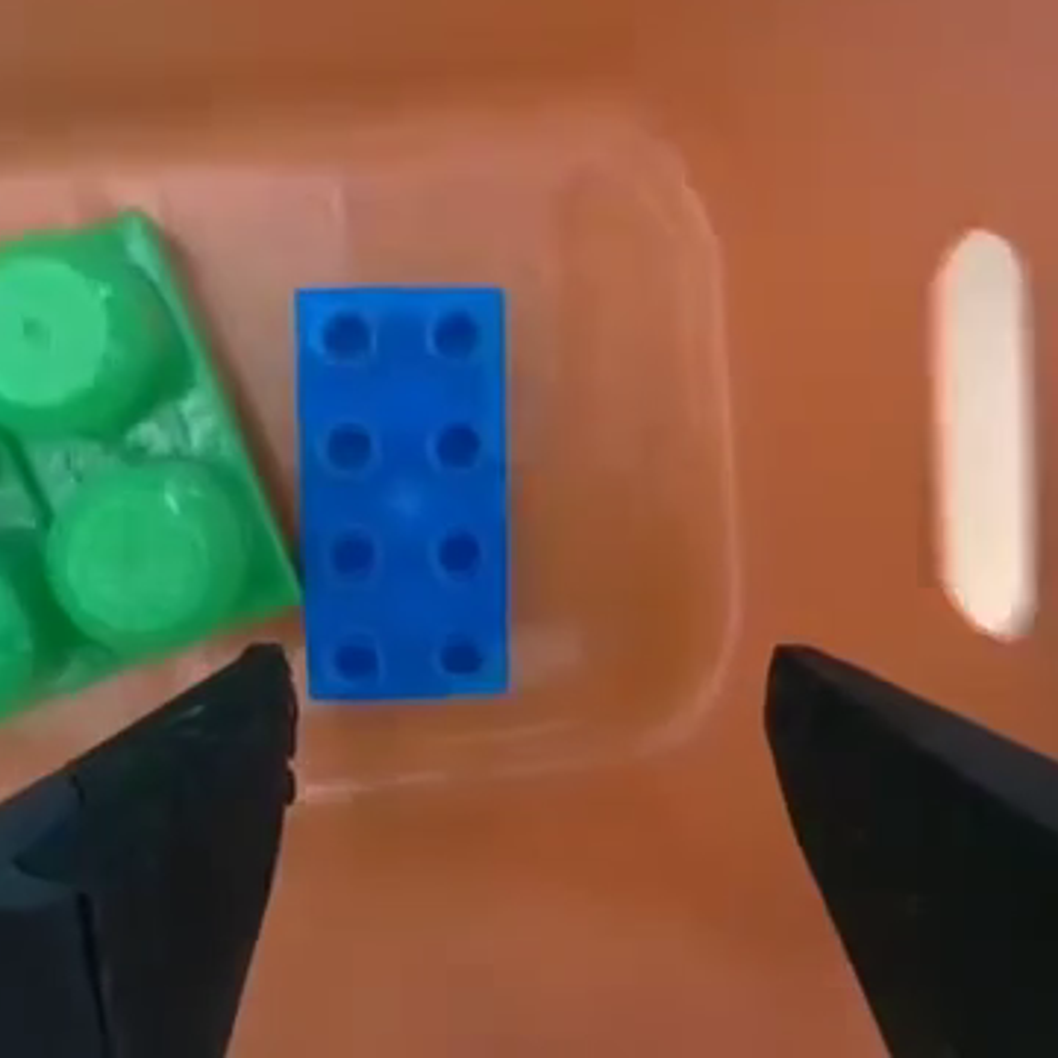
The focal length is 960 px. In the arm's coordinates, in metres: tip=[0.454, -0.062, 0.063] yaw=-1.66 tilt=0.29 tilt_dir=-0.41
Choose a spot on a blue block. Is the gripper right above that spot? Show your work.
Blue block: pixel (401, 492)
Spot straight below the gripper: (515, 667)
Gap right in the image ≈ -0.015 m
Gap up in the image ≈ 0.024 m
Image right, in the arm's axes = (cos(yaw), sin(yaw)) = (cos(-1.66), sin(-1.66)) = (-0.089, -0.996)
Image up, in the arm's axes = (-sin(yaw), cos(yaw)) = (0.996, -0.089)
Move = gap right · image right + gap up · image up = -0.015 · (-0.089, -0.996) + 0.024 · (0.996, -0.089) = (0.025, 0.013) m
New position = tip + move = (0.454, -0.062) + (0.025, 0.013) = (0.479, -0.049) m
Distance to move = √(0.025² + 0.013²) = 0.028 m
Lined up (within 0.02 m)? 0.028 ≥ 0.02, so no
